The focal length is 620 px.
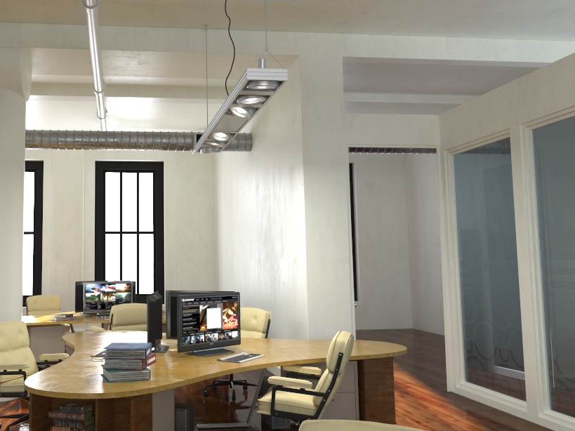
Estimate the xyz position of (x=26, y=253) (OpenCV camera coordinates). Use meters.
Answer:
(-8.50, 1.27, 19.37)

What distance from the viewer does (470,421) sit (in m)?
6.56

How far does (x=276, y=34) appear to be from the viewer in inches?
306

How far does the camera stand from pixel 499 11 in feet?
25.0

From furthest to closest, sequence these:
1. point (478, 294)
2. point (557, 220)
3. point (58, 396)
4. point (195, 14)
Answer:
1. point (478, 294)
2. point (195, 14)
3. point (557, 220)
4. point (58, 396)

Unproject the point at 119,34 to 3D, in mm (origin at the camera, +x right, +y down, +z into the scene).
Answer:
(-2013, -2187, 7233)

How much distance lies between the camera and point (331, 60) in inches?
312

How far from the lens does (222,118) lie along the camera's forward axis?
5.66m

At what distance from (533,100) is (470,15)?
1706 millimetres

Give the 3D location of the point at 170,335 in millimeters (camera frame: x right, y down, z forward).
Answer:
(-1218, 1257, 6410)

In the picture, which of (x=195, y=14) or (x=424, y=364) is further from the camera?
(x=424, y=364)

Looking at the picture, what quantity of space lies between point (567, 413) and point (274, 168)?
465 centimetres

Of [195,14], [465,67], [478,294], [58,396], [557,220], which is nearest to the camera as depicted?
[58,396]

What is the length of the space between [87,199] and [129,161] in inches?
52.2

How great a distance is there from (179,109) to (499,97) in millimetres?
6136

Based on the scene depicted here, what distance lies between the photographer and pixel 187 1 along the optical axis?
668cm

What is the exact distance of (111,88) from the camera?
978 cm

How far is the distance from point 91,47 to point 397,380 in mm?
5813

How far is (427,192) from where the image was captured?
48.2 feet

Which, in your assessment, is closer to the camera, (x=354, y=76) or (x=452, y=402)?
(x=452, y=402)

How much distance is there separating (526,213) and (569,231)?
54cm

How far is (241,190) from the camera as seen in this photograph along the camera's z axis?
1137 cm

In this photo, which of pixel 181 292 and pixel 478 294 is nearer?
pixel 181 292
